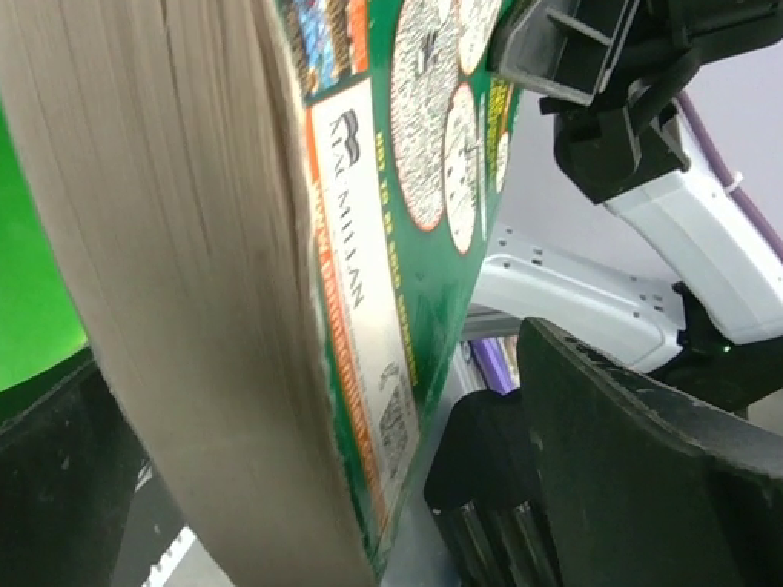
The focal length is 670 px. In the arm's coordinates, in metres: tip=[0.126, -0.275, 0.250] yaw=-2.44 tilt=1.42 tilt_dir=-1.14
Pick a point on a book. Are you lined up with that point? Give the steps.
Book: at (234, 26)
Where the gripper would land if lowered vertically: (338, 335)
Gap right in the picture ≈ -0.083 m
Gap up in the picture ≈ 0.009 m
Picture right, in the arm's axes = (cos(yaw), sin(yaw)) = (cos(-2.44), sin(-2.44)) = (-0.764, -0.645)
Picture up, in the arm's axes = (-sin(yaw), cos(yaw)) = (0.645, -0.764)
Move = gap right × picture right + gap up × picture up = -0.083 × (-0.764, -0.645) + 0.009 × (0.645, -0.764) = (0.069, 0.047) m
Goal = tip + move = (0.126, -0.275) + (0.069, 0.047) = (0.195, -0.228) m
Length of the move = √(0.069² + 0.047²) = 0.083 m
Lined up (within 0.02 m)? 0.083 ≥ 0.02, so no
